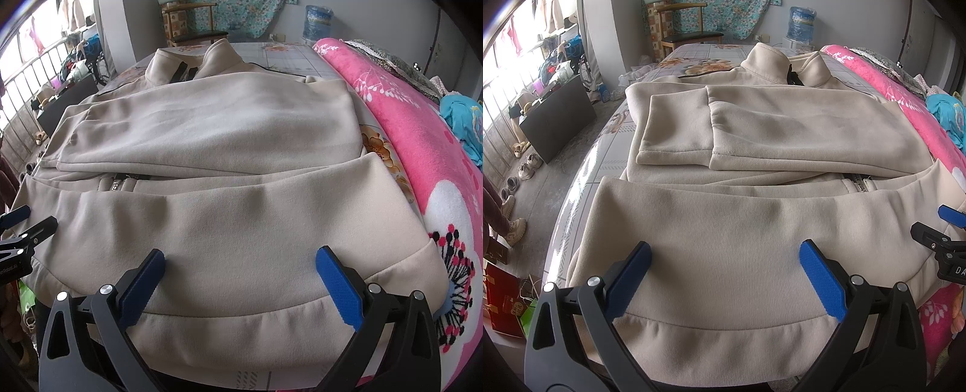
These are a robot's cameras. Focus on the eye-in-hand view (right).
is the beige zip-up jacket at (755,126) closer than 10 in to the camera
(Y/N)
Y.

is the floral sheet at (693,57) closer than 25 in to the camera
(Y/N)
Y.

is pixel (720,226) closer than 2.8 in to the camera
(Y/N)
N.

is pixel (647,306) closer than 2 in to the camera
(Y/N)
N.

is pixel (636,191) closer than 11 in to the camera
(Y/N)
Y.

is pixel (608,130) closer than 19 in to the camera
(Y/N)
Y.

